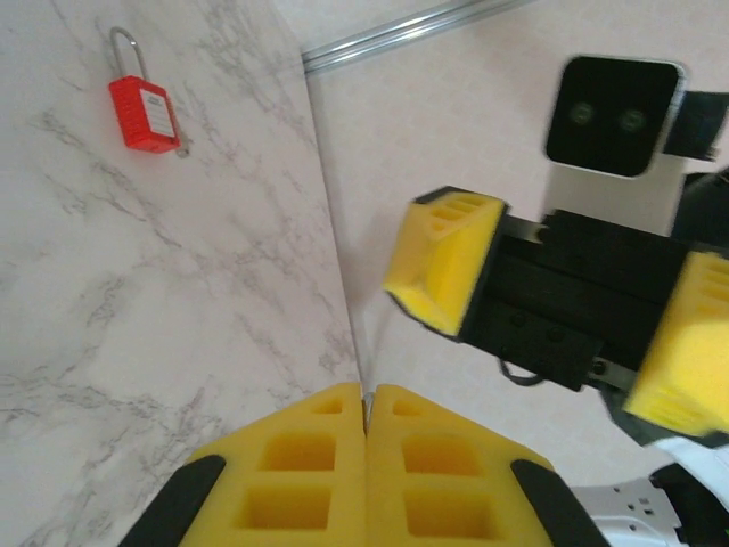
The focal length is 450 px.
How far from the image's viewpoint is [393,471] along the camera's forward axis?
0.062 m

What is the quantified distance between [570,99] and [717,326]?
0.111 m

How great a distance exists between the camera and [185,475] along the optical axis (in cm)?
6.1

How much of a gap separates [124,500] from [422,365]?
1.923ft

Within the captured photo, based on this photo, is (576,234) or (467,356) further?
(467,356)

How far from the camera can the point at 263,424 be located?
0.245ft

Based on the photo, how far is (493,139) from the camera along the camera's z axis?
79.9 centimetres

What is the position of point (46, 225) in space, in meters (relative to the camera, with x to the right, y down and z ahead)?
(-0.168, -0.025, 0.234)

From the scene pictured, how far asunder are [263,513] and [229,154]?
1.471 ft

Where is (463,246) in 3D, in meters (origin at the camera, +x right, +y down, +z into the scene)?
(0.034, -0.008, 0.152)

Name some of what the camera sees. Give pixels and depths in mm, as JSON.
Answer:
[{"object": "red padlock", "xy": [145, 114], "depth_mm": 306}]

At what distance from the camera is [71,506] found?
212 mm

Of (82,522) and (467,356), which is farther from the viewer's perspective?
(467,356)

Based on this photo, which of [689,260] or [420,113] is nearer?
[689,260]

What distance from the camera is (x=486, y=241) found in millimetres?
174

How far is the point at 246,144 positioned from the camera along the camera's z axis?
512mm

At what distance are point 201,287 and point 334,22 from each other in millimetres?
668

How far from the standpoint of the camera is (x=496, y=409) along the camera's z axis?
0.738 metres
